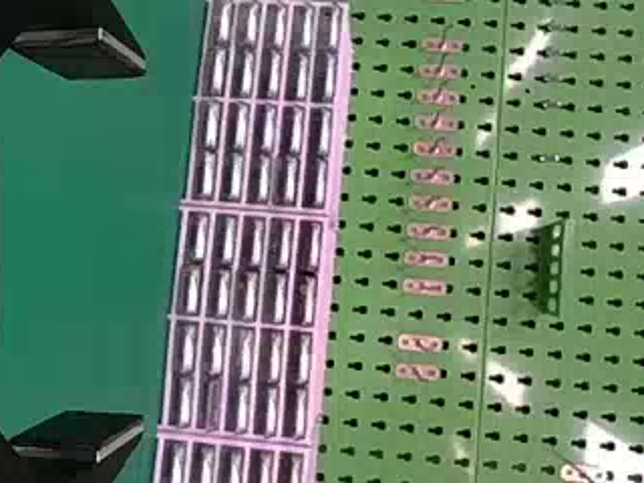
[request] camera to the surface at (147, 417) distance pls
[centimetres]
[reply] 62.0 centimetres.
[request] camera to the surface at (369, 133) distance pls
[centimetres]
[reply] 79.7 centimetres.
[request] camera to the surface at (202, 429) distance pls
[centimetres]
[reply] 63.6 centimetres.
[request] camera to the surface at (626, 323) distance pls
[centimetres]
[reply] 70.9 centimetres.
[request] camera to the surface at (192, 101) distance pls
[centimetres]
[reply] 67.7 centimetres.
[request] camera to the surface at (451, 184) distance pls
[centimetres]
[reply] 76.9 centimetres.
